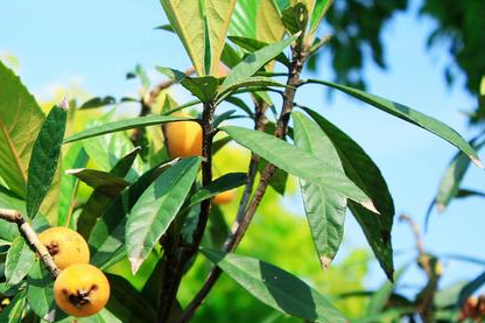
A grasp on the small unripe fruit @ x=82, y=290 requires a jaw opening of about 1.3 inches.
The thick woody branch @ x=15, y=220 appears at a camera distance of 34.9 inches.
